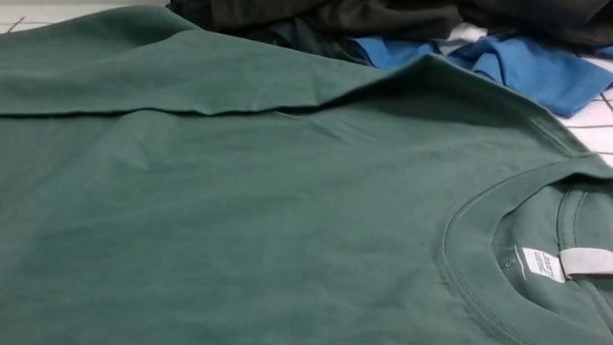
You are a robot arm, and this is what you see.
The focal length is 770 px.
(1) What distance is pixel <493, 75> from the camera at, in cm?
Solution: 56.2 cm.
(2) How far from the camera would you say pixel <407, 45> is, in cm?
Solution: About 61.2 cm from the camera.
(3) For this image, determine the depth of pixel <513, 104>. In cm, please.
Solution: 50.6 cm, roughly.
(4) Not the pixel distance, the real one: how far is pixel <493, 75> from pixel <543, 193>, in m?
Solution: Somewhere around 0.140 m.
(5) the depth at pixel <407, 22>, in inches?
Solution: The camera is 23.8 in from pixel <407, 22>.
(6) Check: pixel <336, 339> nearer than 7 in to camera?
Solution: No
